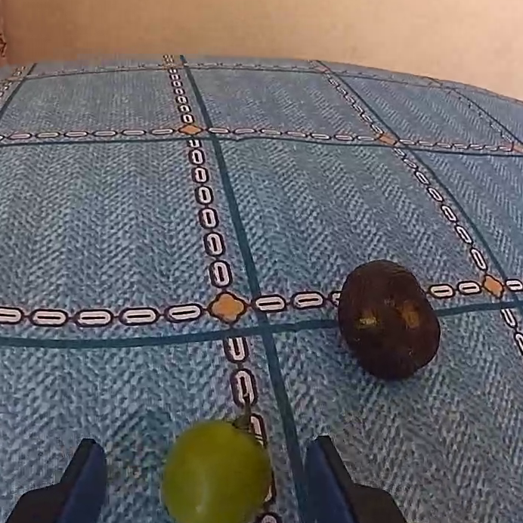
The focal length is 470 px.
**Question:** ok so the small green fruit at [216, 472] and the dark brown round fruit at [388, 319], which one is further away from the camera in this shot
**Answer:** The dark brown round fruit.

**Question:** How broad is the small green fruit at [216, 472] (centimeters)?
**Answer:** Around 2.9 cm.

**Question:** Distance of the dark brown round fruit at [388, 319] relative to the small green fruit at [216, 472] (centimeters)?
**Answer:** Around 7.6 cm.

